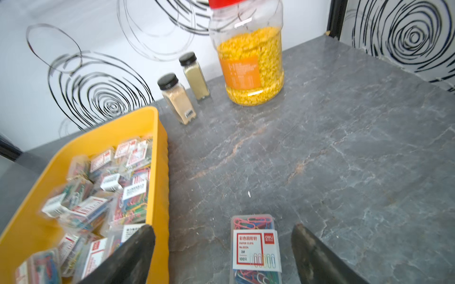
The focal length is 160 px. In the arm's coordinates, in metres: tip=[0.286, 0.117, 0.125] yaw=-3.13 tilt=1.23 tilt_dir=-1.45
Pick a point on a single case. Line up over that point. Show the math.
Single case: at (256, 248)
Where the gripper would land: (250, 262)
Gap right in the image ≈ 0.007 m
Gap up in the image ≈ 0.011 m
Image right, in the arm's axes = (cos(yaw), sin(yaw)) = (cos(-3.13), sin(-3.13)) = (-1.000, -0.012)
Image up, in the arm's axes = (-sin(yaw), cos(yaw)) = (0.012, -1.000)
Move = gap right * image right + gap up * image up = 0.007 * (-1.000, -0.012) + 0.011 * (0.012, -1.000) = (-0.007, -0.011) m
Goal = tip + move = (0.286, 0.117) + (-0.007, -0.011) = (0.279, 0.106) m
Length of the move = sqrt((-0.007)^2 + (-0.011)^2) = 0.013 m
Lined up already (within 0.02 m)? 0.013 < 0.02, so yes
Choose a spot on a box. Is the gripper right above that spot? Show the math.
Box: at (161, 172)
Where the gripper would land: (250, 262)
Gap right in the image ≈ -0.133 m
Gap up in the image ≈ 0.116 m
Image right, in the arm's axes = (cos(yaw), sin(yaw)) = (cos(-3.13), sin(-3.13)) = (-1.000, -0.012)
Image up, in the arm's axes = (-sin(yaw), cos(yaw)) = (0.012, -1.000)
Move = gap right * image right + gap up * image up = -0.133 * (-1.000, -0.012) + 0.116 * (0.012, -1.000) = (0.134, -0.114) m
Goal = tip + move = (0.286, 0.117) + (0.134, -0.114) = (0.420, 0.003) m
Length of the move = sqrt(0.134^2 + (-0.114)^2) = 0.176 m
Lined up (within 0.02 m)? 0.176 >= 0.02, so no
